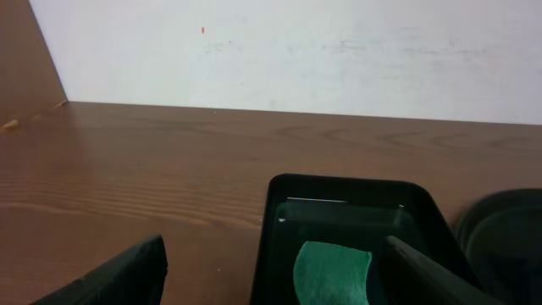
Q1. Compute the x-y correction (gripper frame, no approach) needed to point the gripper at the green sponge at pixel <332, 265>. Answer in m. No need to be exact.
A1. 0.05 right and 0.12 down

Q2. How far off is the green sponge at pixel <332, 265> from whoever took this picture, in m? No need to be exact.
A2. 0.24

